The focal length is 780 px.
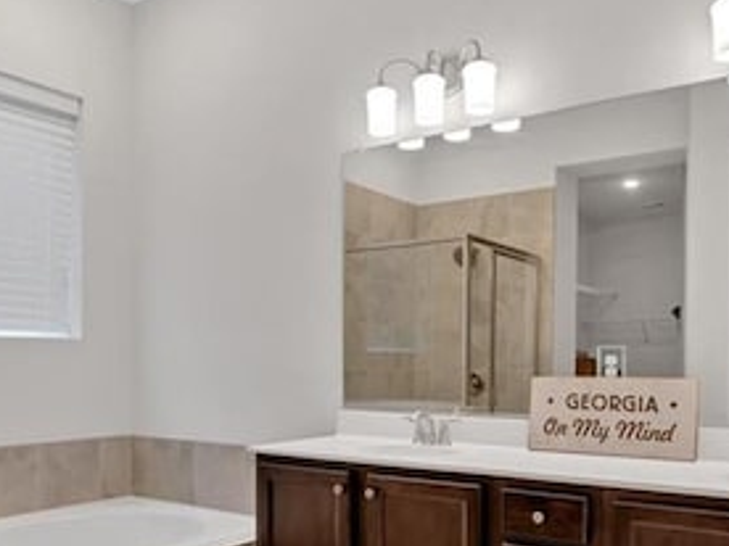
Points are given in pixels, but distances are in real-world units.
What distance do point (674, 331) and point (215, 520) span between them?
199cm

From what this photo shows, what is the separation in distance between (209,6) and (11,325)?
5.50 ft

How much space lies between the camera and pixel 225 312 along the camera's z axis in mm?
3485

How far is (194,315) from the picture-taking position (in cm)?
358

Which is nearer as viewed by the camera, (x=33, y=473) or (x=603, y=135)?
(x=603, y=135)

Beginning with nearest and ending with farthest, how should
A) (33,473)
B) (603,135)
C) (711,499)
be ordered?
(711,499), (603,135), (33,473)

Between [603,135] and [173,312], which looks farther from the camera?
[173,312]

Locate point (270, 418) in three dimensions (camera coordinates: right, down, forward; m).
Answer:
(-0.40, 0.63, 3.29)

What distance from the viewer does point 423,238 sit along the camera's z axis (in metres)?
3.00

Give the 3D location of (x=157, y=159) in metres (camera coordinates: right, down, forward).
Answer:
(-0.99, -0.52, 3.82)

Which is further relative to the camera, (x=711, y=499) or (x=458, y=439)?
(x=458, y=439)

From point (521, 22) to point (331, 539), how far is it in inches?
74.2

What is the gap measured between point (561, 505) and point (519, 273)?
0.94 meters

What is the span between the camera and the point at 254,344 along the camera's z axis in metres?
3.38

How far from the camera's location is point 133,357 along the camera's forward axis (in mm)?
3772

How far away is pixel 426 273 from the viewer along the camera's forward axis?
2964 mm

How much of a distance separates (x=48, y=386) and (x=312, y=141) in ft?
5.17

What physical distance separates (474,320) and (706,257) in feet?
2.58

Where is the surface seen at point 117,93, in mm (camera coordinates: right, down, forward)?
(-1185, -837, 3872)

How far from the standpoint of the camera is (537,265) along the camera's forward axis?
2698mm

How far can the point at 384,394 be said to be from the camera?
9.84 ft

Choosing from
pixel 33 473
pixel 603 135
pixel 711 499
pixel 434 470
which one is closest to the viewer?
pixel 711 499

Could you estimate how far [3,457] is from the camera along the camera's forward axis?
10.4ft
